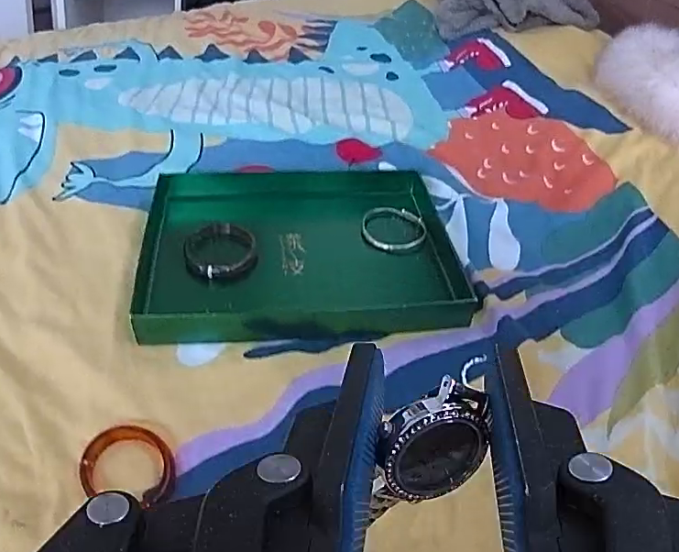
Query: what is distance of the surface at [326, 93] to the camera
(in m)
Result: roughly 0.841 metres
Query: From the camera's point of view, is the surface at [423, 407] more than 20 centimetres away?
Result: no
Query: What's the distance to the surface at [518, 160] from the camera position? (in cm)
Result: roughly 68.0 centimetres
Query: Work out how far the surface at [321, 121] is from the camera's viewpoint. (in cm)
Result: roughly 76.8 centimetres
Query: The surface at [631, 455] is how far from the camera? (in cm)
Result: roughly 39.2 centimetres
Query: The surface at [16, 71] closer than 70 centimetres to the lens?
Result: no
